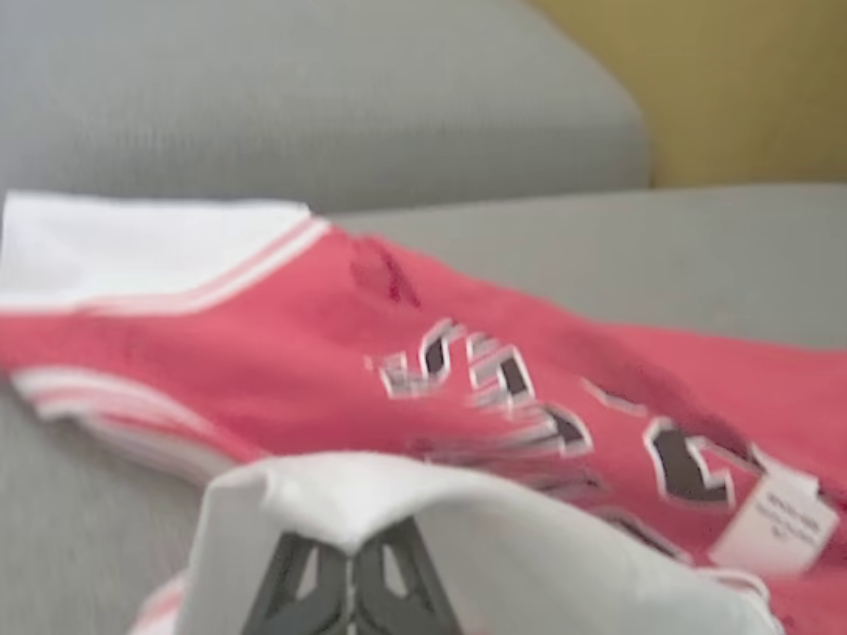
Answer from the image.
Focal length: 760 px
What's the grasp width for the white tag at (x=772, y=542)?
Approx. 1.1 inches.
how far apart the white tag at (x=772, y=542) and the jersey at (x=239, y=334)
Approx. 7.3 inches.
